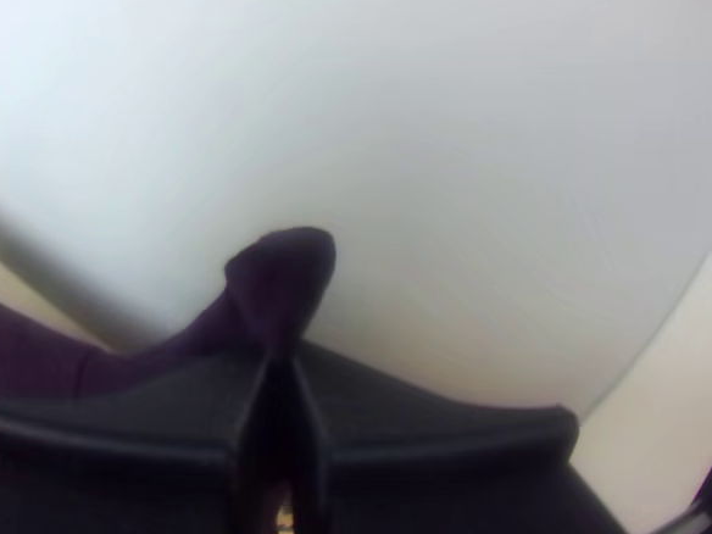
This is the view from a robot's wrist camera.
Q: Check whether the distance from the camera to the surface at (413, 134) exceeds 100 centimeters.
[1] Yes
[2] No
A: 2
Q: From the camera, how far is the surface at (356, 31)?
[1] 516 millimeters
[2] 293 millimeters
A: 1
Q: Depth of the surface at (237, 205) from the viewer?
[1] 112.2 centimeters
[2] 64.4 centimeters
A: 2
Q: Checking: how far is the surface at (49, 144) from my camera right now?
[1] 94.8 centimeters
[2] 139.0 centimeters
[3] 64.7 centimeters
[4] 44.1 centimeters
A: 3
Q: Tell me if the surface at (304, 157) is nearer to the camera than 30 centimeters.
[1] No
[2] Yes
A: 1
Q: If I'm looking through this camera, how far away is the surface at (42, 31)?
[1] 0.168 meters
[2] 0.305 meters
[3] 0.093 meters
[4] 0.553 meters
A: 4
